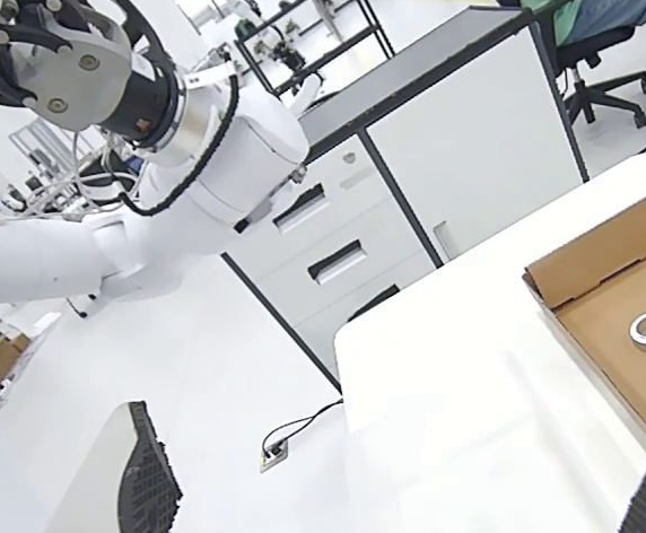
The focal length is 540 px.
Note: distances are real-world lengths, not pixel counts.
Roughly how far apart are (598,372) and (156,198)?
1.407 feet

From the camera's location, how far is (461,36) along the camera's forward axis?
1086 millimetres

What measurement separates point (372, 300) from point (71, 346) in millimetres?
4112

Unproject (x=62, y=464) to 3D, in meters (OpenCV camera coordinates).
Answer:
(-1.357, 1.030, 2.944)

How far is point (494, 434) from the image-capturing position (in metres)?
0.554

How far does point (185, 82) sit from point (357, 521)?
448 millimetres

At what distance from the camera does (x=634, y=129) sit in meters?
2.274

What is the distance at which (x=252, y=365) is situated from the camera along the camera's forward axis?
2.625m

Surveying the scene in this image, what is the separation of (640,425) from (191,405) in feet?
8.209

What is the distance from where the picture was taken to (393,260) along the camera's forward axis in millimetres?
1164

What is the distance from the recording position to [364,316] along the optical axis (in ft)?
3.134

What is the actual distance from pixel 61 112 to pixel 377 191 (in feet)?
2.414

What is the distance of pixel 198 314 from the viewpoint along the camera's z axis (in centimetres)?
363.2

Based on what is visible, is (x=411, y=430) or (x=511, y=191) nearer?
(x=411, y=430)

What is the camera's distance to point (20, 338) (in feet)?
16.166

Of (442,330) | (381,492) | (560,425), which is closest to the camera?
(560,425)

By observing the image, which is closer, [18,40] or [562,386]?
[18,40]

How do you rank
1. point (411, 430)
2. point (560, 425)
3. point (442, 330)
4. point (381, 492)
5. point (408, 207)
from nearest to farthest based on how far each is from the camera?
point (560, 425), point (381, 492), point (411, 430), point (442, 330), point (408, 207)

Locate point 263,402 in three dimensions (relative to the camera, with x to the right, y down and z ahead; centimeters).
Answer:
(-27.0, 56.1, 226.9)

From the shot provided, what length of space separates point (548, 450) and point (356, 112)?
76.5 cm

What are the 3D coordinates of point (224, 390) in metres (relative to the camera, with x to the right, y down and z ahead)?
(-0.482, 0.580, 2.603)

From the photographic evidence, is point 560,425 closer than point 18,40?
No

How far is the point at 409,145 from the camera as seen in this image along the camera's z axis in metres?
1.073
